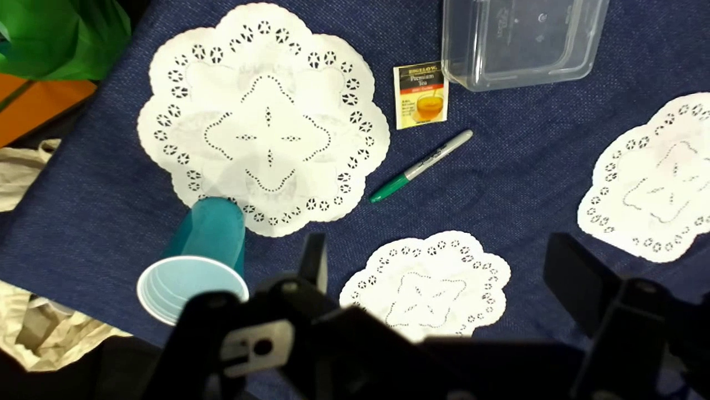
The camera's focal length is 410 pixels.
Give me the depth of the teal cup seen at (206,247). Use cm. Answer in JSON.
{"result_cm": 36.8}

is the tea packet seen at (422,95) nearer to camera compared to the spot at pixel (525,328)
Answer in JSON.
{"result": true}

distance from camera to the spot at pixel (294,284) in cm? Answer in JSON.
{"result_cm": 11.6}

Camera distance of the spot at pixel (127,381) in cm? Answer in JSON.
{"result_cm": 81.3}

